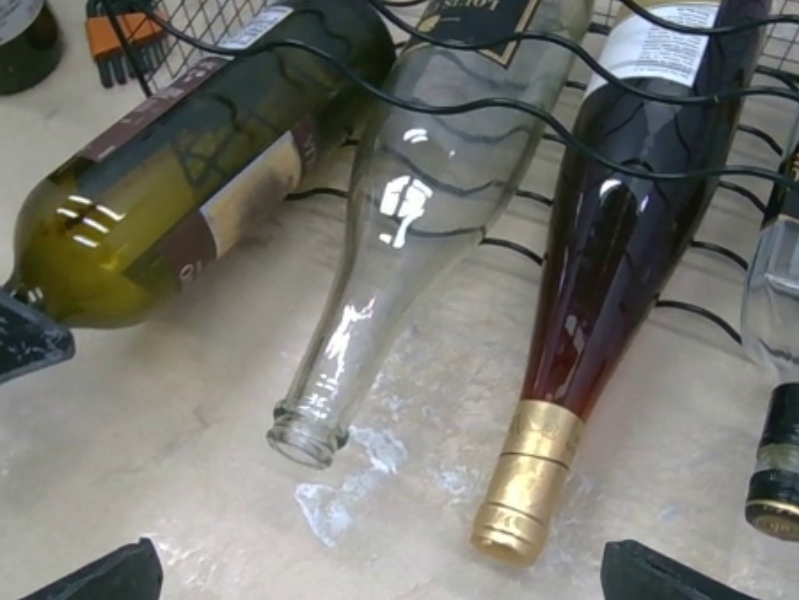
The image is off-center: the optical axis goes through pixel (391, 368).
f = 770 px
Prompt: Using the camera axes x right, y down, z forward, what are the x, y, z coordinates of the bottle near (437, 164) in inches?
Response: (0.8, -3.6, 13.6)

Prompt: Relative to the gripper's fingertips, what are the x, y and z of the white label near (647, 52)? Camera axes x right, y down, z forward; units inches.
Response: (4.7, -7.2, 8.2)

